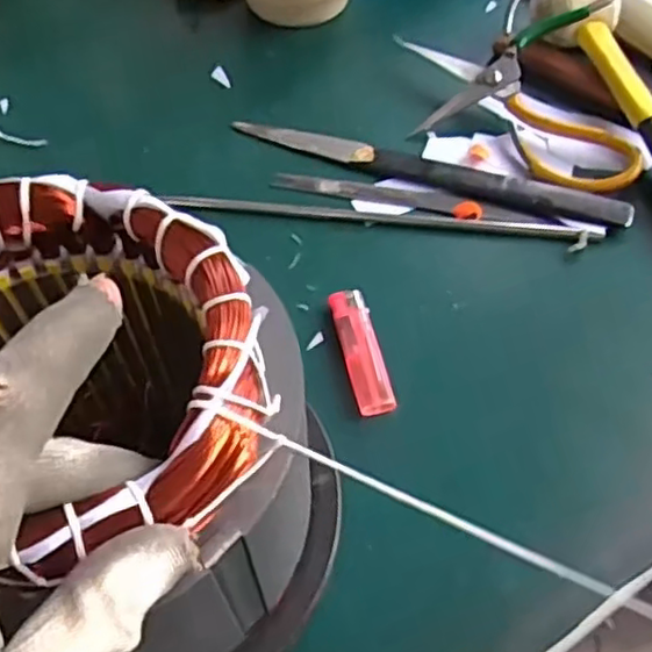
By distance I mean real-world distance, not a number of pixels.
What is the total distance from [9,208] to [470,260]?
285 mm

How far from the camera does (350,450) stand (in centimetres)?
38.8

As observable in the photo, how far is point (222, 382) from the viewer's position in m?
0.218

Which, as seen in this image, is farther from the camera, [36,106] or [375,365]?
[36,106]

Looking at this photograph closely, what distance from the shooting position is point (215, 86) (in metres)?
0.569

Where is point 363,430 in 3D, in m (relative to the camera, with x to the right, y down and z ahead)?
(0.020, 0.055, 0.399)

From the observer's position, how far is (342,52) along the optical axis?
1.962 feet

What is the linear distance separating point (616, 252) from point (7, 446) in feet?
1.330

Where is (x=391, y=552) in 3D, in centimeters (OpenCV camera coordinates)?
(3.1, 10.8, 35.9)

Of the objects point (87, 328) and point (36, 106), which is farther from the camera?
point (36, 106)

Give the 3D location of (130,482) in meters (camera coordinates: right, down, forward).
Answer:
(-0.052, 0.042, 0.206)

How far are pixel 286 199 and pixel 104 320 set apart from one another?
0.321 metres

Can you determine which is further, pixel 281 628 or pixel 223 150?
pixel 223 150

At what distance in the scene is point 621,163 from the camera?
1.633ft

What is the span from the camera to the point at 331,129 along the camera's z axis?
1.780 ft

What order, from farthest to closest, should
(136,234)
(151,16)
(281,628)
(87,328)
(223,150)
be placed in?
(151,16), (223,150), (281,628), (136,234), (87,328)

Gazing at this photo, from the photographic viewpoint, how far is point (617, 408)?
0.417 meters

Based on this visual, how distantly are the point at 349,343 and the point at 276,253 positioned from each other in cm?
8.4

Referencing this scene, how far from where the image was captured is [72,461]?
0.198 metres

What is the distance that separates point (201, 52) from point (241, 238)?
7.64 inches

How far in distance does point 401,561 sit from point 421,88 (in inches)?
14.21

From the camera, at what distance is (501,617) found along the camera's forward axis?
1.130ft

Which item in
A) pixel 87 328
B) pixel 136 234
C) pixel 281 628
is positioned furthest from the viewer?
pixel 281 628
